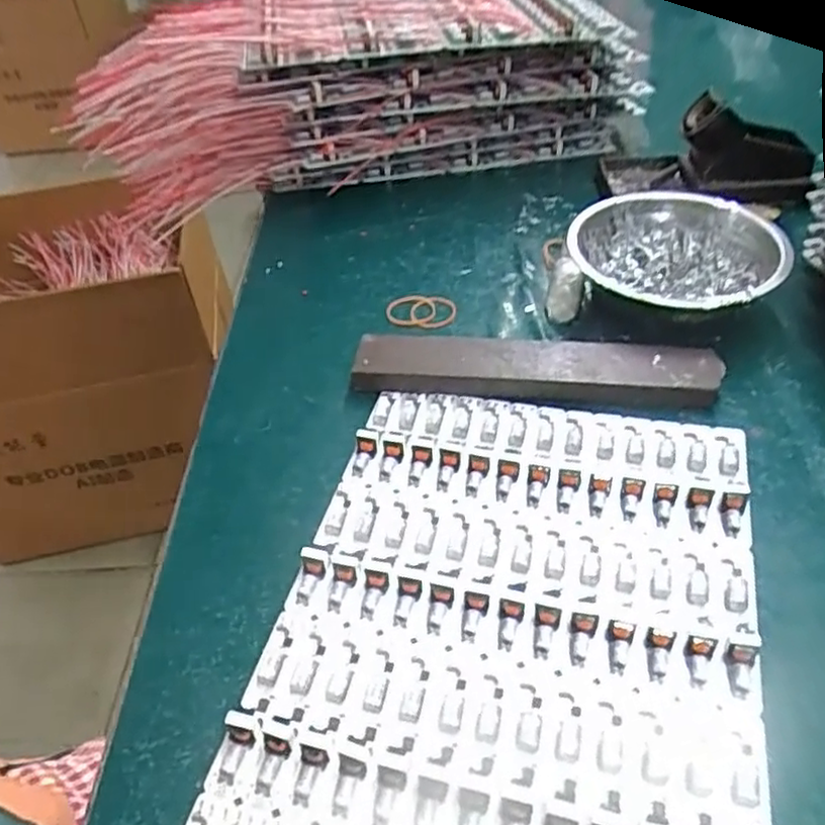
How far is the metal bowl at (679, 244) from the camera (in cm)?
44.2
